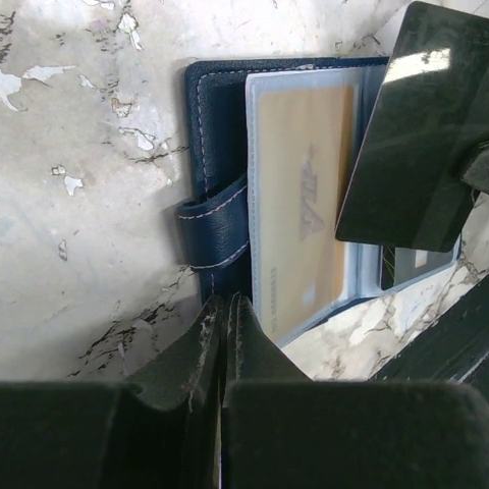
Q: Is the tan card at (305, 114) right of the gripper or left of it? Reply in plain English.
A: The lateral correction needed for the tan card is to the right.
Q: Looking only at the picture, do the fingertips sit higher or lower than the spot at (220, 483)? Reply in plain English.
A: In the picture, the fingertips appear higher than the spot at (220, 483).
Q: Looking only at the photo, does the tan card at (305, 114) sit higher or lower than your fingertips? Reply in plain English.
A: In the photo, the tan card at (305, 114) appears higher than the fingertips.
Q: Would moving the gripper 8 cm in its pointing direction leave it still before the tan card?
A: no
